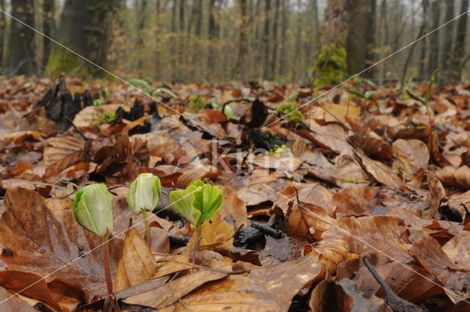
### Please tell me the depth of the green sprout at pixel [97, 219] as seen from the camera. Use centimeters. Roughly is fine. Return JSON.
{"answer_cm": 30}

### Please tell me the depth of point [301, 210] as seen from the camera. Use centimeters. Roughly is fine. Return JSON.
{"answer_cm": 41}

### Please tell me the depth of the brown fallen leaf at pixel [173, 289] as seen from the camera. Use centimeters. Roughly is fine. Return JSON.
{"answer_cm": 30}

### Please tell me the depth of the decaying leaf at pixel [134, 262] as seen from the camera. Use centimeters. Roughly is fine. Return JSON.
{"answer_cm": 32}

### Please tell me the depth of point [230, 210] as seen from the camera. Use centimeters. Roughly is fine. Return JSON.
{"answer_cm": 44}

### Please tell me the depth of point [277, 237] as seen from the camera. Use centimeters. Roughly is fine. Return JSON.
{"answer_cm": 40}

